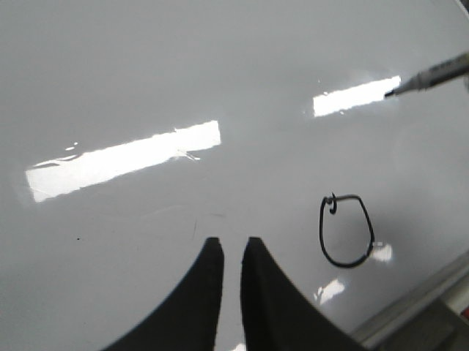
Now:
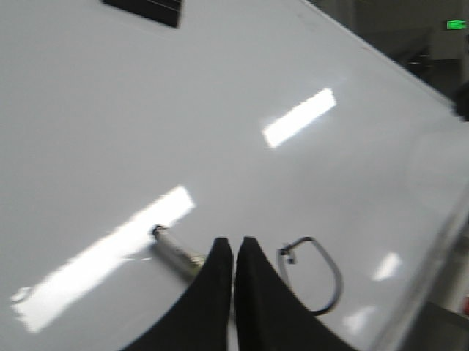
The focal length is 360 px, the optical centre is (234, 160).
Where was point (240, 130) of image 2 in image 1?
[318, 67]
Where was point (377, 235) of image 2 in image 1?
[421, 216]
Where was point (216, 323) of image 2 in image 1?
on the gripper
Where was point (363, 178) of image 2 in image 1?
[425, 158]
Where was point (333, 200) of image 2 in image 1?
[389, 169]
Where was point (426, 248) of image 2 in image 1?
[464, 246]
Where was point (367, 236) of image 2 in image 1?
[411, 214]
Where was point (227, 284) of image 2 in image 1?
on the gripper
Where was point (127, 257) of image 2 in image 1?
[181, 149]
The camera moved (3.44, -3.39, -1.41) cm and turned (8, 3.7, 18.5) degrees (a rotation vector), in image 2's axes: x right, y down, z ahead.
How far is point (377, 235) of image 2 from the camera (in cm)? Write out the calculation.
Match in image 1: (421, 216)
Lens distortion: small
Corrected for the turn = (421, 216) rotated by (-8, -3.7, -18.5) degrees = (412, 207)
Shift in x = 412 - 377 = 35 px
Pixels from centre = 412 - 234 = 178 px
Depth = (focal length * move right - pixels from centre * move ahead) / shift = (360 * 3.44 - 178 * (-1.41)) / 35 = (1238.4 - (-250.98)) / 35 = 1489.38 / 35 = 42.6 cm
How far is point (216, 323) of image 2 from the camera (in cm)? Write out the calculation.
Match in image 1: it moves with the camera, so can't triangulate
Depth by eye ≈ 6.8 cm
